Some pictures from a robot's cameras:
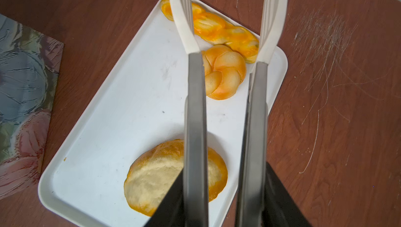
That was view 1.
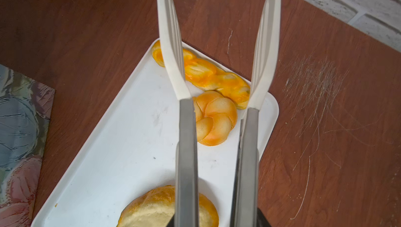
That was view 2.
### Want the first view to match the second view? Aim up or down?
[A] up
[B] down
[A] up

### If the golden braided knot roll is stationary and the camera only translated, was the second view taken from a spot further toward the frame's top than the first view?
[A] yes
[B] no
[A] yes

